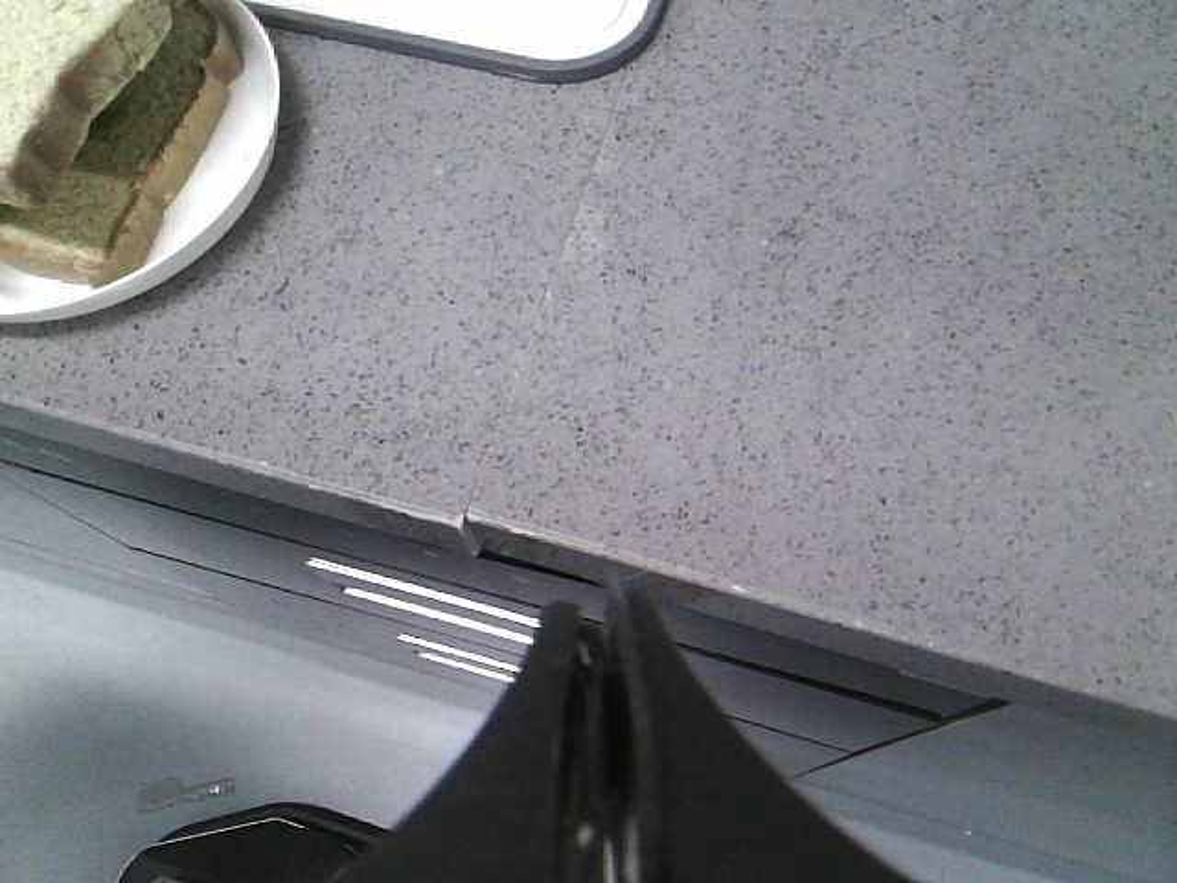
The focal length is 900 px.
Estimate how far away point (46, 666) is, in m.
1.193
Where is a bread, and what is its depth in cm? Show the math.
Position in the image: (92, 234)
Edges: (39, 272), (233, 46)
Size in pixels = sqrt((233 - 39)**2 + (272 - 46)**2) = 298 px
Real size ~ 12.4 cm
Depth = focal length * real size / size in pixels = 900 * 12.4 / 298 = 37.4 cm
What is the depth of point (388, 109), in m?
0.391
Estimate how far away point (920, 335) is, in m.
0.333
